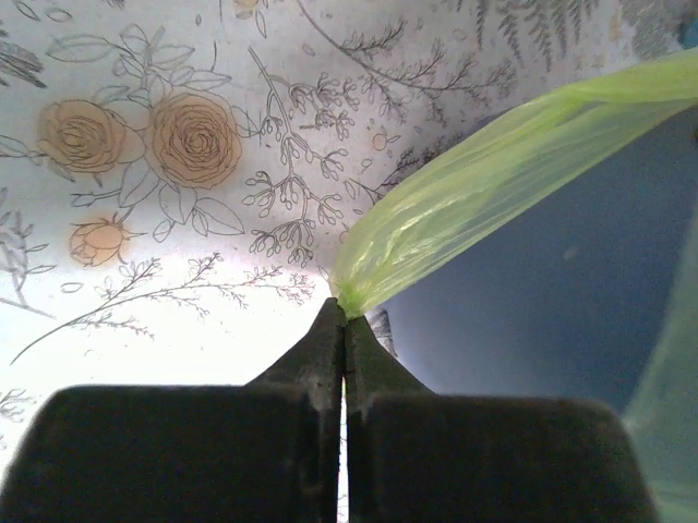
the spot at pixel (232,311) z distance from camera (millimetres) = 206
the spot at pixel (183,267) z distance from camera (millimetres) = 188
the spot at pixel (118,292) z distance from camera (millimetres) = 176
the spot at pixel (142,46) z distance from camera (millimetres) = 160
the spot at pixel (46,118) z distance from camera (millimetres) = 149
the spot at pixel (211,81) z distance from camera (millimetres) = 177
